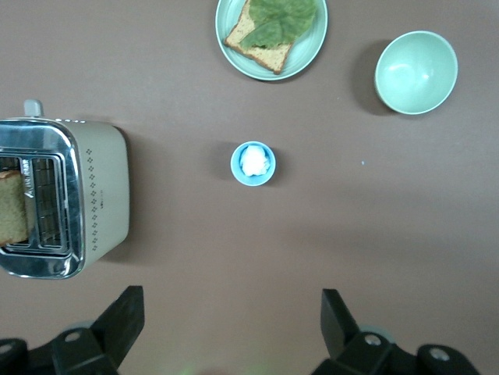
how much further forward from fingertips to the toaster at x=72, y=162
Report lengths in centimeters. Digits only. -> 29.0
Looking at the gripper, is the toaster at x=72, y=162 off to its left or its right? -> left
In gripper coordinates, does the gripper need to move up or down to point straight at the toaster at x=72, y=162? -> up
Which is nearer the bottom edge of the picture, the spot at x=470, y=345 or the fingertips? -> the spot at x=470, y=345
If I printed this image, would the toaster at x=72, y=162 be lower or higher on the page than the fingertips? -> higher
